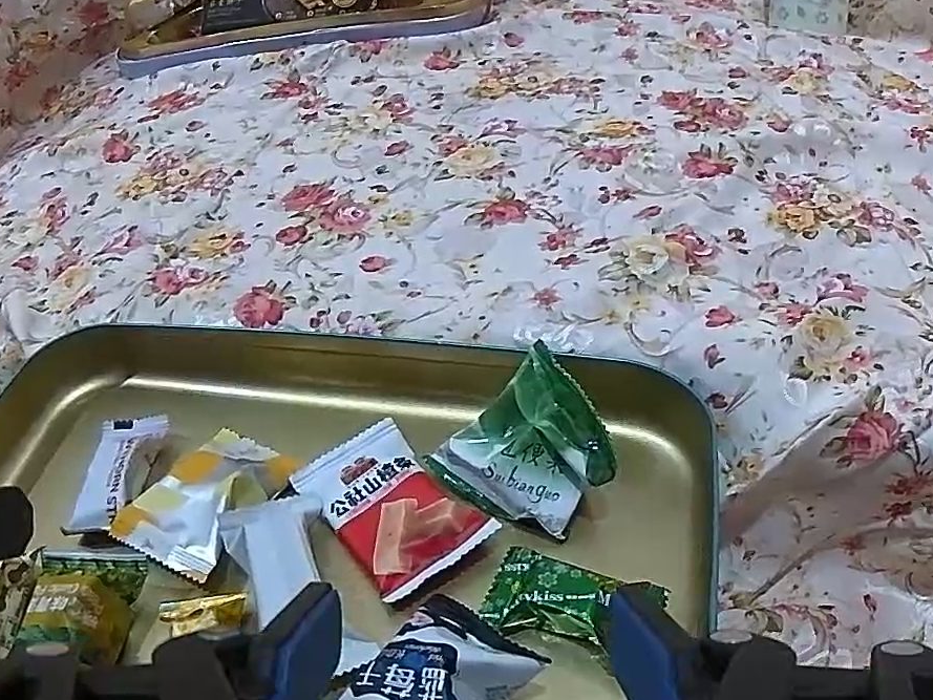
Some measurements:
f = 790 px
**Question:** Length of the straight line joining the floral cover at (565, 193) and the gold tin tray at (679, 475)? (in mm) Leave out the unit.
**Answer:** 167

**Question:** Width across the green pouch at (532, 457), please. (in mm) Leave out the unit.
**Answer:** 55

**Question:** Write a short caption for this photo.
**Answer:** Wrapped snacks in a tray on floral fabric

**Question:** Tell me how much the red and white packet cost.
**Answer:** Can't tell from the photo.

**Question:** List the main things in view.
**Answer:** Metal trays, wrapped snacks, floral fabric, gripper jaws

